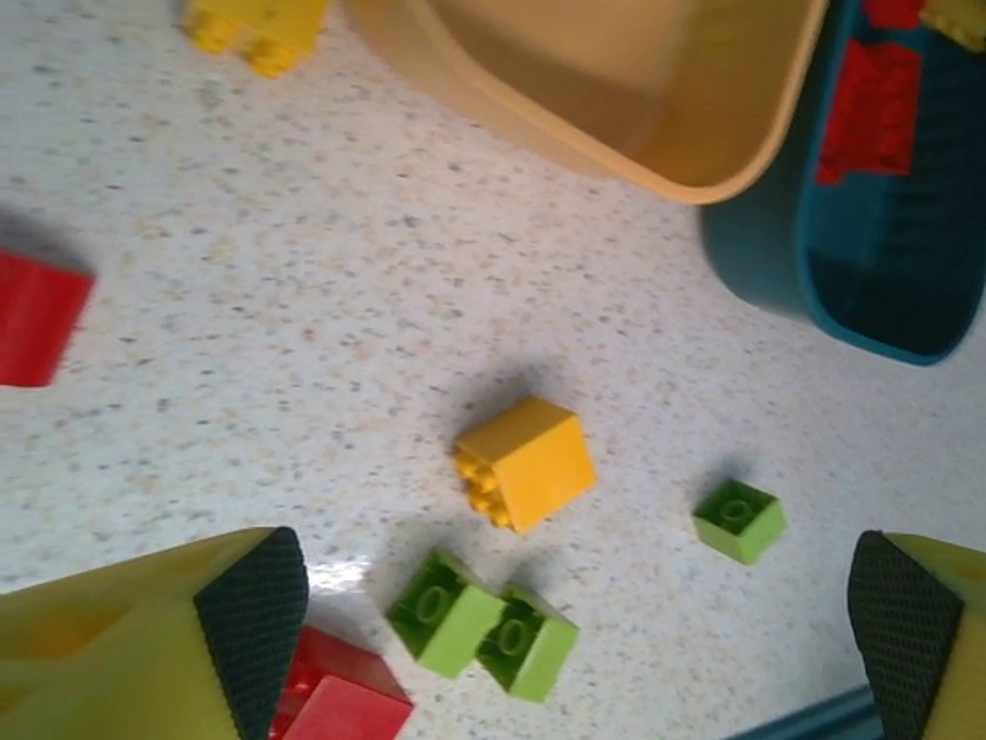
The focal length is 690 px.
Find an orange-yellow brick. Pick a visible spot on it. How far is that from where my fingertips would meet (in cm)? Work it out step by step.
Where the fingertips would meet: pixel (576, 566), depth: about 9.3 cm
Orange-yellow brick: pixel (522, 464), depth: about 24.7 cm
Forward = object depth - fingertip depth = 24.7 - 9.3 = 15.4 cm
Right of the fingertips: about -1.7 cm
Down from the fingertips: about 2.0 cm
Straight-line distance = sqrt(forward^2 + right^2 + down^2) = sqrt(15.4^2 + (-1.7)^2 + 2.0^2) = 15.6 cm
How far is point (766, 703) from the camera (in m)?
0.41
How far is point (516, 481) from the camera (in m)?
0.25
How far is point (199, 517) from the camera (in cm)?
21.7
